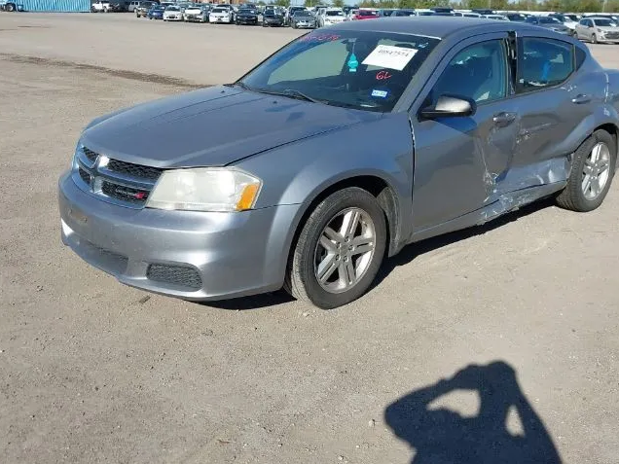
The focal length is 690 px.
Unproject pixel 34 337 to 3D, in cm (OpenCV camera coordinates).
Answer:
(-147, 56, 377)

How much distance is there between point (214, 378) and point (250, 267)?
59 centimetres

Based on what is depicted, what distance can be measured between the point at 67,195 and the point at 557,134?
3.67 m

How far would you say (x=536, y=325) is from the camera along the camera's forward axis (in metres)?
4.00

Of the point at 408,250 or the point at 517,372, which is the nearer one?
the point at 517,372

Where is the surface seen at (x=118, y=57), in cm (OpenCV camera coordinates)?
(-593, -541, 2135)

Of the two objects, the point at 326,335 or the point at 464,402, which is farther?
the point at 326,335

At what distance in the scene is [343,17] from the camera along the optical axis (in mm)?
45318

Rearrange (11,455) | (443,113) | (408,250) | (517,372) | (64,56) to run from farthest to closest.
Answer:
(64,56) → (408,250) → (443,113) → (517,372) → (11,455)

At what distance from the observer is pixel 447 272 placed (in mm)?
4690

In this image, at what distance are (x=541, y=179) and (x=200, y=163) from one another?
3006 mm

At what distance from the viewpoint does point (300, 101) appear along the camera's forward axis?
4.48 metres

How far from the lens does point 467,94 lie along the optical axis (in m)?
4.64

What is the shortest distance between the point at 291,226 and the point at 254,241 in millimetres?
222

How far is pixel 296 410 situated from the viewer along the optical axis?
3.19 m

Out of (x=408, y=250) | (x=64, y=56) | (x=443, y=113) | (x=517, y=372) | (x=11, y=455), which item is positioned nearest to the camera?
(x=11, y=455)

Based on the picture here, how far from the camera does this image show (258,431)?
3048 millimetres

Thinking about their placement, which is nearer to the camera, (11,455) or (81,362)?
(11,455)

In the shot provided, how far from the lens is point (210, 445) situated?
9.69 ft

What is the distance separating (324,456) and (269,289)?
3.63 feet

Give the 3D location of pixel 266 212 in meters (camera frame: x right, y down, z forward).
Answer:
(-0.22, -0.10, 3.56)

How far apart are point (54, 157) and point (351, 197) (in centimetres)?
495

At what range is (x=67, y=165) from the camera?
7.31 metres
